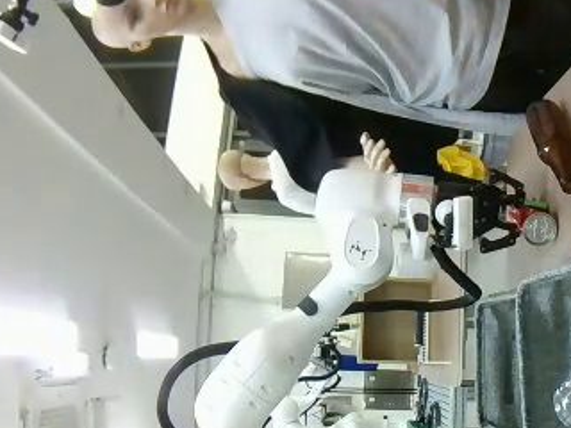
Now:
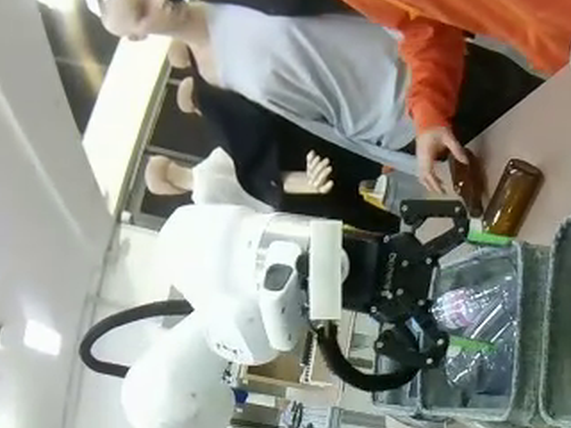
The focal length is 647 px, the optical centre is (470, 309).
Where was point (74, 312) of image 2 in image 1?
[189, 312]
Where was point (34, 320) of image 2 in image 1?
[145, 330]
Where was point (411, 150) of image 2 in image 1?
[484, 108]
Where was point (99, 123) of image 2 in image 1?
[177, 121]
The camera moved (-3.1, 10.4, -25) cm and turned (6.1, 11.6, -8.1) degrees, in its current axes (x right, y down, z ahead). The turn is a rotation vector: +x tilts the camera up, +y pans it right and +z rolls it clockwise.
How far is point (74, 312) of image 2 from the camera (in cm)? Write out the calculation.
In image 1: (189, 312)
Lens distortion: too large to triangulate
Estimated depth ≈ 471.4 cm
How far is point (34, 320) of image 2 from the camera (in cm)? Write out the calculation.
In image 1: (145, 330)
Lens distortion: too large to triangulate
Estimated depth ≈ 369.3 cm
